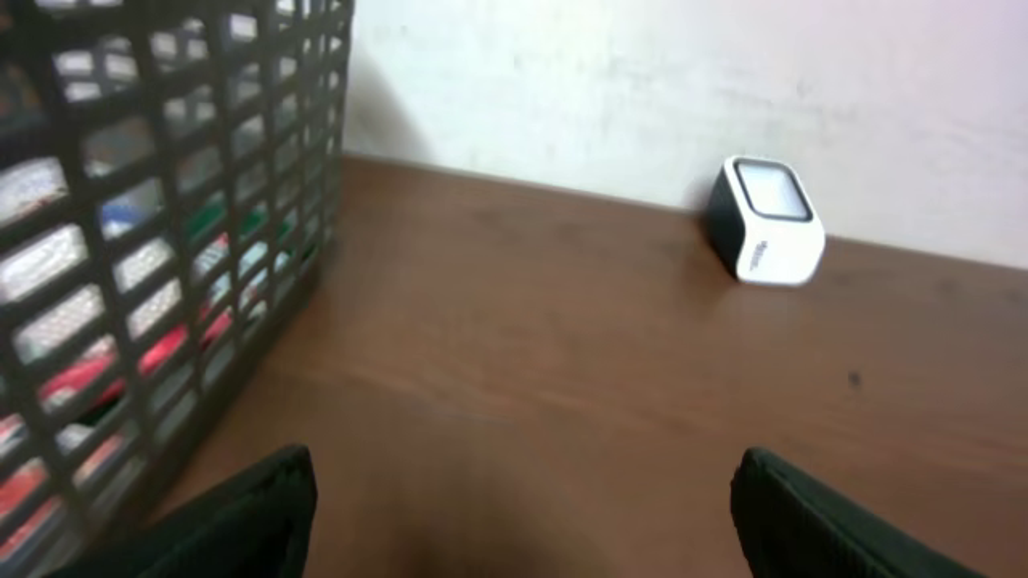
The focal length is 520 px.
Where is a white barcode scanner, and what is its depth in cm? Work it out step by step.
Location: (765, 232)
Endpoints: (706, 213), (823, 230)
Span in pixels = √((823 − 706)² + (230 − 213)²) = 118 px
Physical span ≈ 11.7 cm
Depth = focal length × physical span / span in pixels = 520 × 11.7 / 118 = 51.6 cm
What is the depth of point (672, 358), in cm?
41.5
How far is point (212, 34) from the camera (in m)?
0.192
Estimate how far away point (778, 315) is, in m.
0.490
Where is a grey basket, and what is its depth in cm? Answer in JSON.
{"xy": [172, 98], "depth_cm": 18.0}
